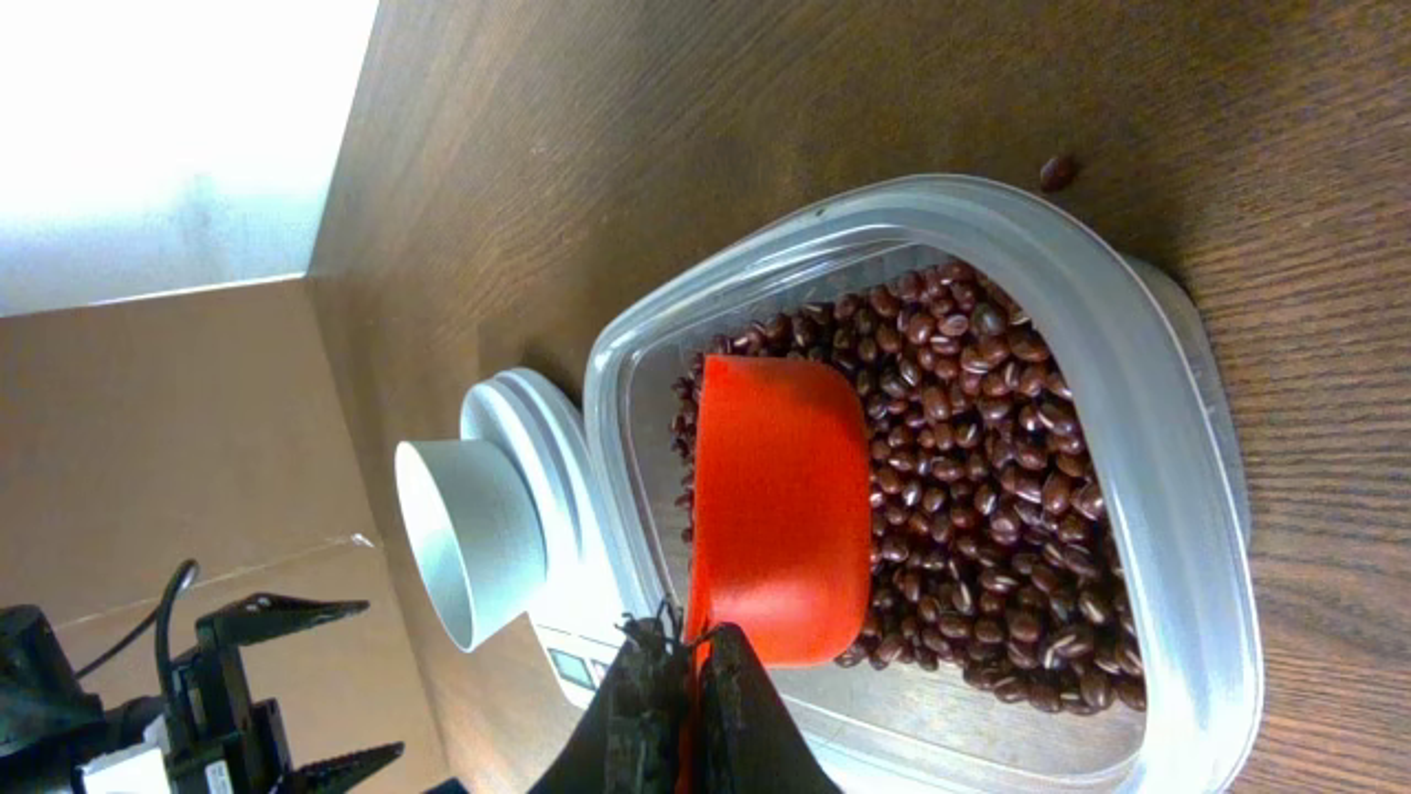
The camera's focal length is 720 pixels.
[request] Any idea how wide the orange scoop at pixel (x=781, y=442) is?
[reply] 29 millimeters.
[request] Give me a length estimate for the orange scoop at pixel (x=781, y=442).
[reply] 51 millimeters.
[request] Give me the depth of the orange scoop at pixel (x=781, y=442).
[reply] 118 millimeters.
